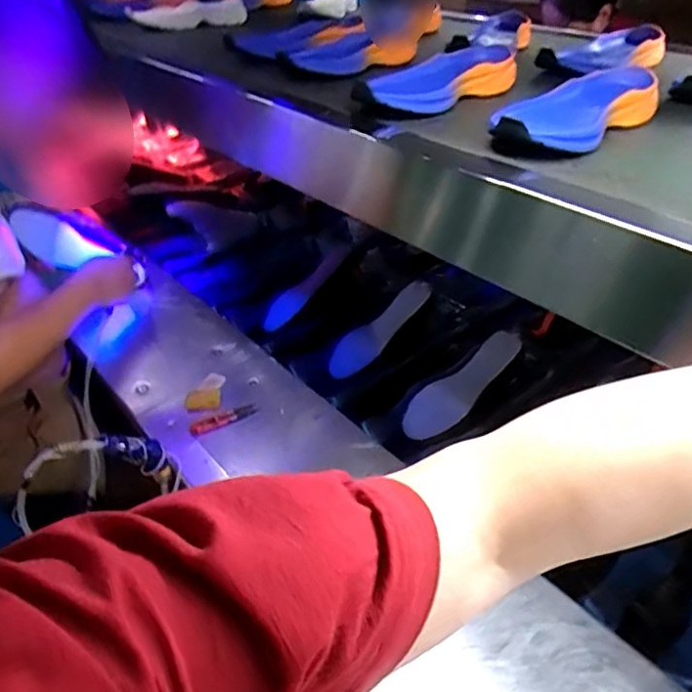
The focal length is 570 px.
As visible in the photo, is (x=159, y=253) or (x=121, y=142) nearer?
(x=159, y=253)

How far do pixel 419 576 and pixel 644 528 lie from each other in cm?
11.4

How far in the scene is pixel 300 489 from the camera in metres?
0.212

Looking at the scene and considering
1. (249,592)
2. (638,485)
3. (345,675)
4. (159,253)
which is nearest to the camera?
(249,592)

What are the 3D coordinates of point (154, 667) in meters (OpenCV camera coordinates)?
(-0.056, 0.093, 0.165)

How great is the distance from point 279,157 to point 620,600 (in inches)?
35.66

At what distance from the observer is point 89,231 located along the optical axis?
108.0 centimetres

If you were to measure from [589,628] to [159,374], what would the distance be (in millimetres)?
762

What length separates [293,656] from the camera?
0.182 meters

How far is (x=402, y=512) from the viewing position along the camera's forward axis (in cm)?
22.1

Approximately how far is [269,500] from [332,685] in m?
0.067

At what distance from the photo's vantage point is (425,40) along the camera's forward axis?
1139 millimetres

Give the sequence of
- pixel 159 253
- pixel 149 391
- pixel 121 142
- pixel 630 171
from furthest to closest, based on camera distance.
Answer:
pixel 121 142
pixel 159 253
pixel 149 391
pixel 630 171

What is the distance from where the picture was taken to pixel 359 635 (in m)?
0.197

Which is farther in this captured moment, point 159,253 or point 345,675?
point 159,253

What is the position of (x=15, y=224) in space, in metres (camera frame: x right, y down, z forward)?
(-0.590, -0.217, 1.011)

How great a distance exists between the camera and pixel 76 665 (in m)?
0.150

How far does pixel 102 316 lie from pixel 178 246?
0.423 m

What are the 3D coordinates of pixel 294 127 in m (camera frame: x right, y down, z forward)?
(-0.089, -0.380, 0.987)

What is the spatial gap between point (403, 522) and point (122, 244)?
3.402 ft

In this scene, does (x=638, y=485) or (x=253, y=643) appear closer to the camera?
(x=253, y=643)

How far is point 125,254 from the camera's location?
1.102m

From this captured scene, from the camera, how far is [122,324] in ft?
3.668
